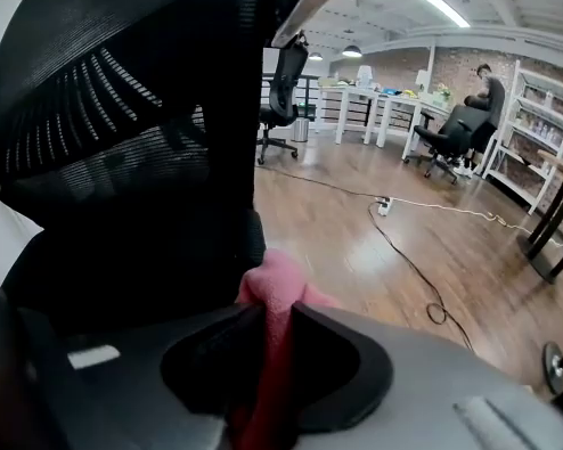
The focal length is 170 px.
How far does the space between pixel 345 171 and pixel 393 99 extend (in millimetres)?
1474

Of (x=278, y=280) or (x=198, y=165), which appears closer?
(x=278, y=280)

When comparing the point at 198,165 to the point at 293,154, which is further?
the point at 293,154

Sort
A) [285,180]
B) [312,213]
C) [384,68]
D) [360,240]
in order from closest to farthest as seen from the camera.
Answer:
1. [360,240]
2. [312,213]
3. [285,180]
4. [384,68]

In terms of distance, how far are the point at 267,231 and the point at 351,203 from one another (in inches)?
23.04

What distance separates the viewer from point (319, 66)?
2947 millimetres

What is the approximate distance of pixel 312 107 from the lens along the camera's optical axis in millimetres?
2715

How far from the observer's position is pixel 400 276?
25.36 inches

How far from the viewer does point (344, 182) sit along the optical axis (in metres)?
1.267

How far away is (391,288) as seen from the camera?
1.985 ft

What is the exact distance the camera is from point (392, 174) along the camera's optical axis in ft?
4.726

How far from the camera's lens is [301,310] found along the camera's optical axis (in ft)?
0.307

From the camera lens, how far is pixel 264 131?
5.176ft

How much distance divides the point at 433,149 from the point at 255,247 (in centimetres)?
234.8

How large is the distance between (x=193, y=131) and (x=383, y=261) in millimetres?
828

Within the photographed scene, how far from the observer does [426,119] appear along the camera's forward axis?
1488 mm

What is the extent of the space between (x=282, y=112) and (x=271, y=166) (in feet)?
1.578

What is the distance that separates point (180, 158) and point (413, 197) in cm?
150.3

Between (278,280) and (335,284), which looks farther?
(335,284)

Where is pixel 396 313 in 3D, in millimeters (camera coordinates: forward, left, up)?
(527, -416, -329)

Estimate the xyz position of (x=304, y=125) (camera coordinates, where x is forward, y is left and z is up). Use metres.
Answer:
(2.049, -0.306, 1.301)

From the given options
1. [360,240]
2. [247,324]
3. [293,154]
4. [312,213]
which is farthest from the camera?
[293,154]

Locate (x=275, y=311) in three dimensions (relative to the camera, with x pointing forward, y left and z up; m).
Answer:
(0.099, 0.004, -0.053)
